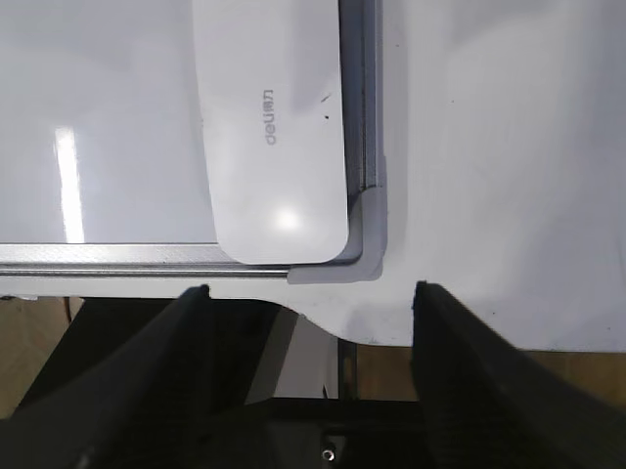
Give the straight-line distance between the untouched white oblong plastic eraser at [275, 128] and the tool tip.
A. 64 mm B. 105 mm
B. 105 mm
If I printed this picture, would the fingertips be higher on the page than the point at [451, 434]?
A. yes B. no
A. yes
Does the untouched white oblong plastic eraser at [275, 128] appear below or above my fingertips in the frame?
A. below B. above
B. above
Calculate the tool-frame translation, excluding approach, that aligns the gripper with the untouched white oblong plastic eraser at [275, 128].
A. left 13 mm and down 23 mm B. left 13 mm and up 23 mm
B. left 13 mm and up 23 mm
